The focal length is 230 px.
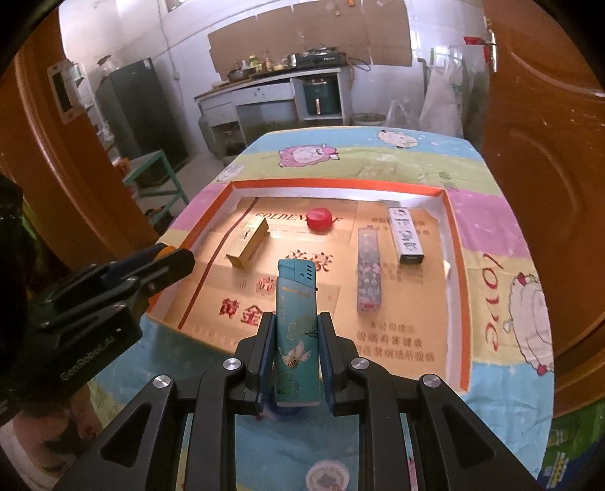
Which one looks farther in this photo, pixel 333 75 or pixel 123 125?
pixel 123 125

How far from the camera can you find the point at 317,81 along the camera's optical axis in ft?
4.238

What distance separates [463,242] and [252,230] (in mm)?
244

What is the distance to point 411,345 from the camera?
0.165 meters

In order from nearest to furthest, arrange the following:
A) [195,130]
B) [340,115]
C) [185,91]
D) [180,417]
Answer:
1. [180,417]
2. [340,115]
3. [185,91]
4. [195,130]

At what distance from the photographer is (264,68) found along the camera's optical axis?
153.2 centimetres

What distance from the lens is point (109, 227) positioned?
0.250m

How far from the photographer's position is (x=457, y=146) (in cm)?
38.1

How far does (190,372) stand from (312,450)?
0.424 feet

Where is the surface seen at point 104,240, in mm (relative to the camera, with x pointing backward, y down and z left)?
(-245, -26, 275)

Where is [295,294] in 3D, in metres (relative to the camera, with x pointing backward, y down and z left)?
(-0.127, 0.020, 0.002)

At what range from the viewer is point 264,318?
11.4cm

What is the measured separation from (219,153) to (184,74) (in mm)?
1175

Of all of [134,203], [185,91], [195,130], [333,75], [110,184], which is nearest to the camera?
[110,184]

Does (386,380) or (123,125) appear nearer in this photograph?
(386,380)

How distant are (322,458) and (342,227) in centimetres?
23.0

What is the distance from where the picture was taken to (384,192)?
269mm

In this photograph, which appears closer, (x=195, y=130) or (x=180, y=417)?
(x=180, y=417)

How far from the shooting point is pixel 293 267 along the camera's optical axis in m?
0.136

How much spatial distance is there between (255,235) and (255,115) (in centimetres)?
191.6

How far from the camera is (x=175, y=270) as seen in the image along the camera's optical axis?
135mm

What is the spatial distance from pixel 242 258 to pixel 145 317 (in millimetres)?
147

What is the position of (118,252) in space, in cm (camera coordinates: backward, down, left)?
(-27.1, -0.9, 26.7)
